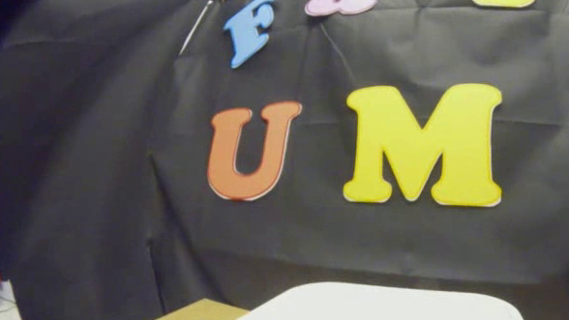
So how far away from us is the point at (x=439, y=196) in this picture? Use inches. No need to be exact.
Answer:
roughly 22 in
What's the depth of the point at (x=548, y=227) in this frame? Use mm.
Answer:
roughly 409 mm
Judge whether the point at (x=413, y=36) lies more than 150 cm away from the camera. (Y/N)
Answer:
N
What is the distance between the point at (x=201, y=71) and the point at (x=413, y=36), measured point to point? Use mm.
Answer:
roughly 753 mm
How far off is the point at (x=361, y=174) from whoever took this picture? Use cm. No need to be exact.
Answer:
roughly 68 cm
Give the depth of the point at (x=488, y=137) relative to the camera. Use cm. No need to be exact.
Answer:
roughly 53 cm
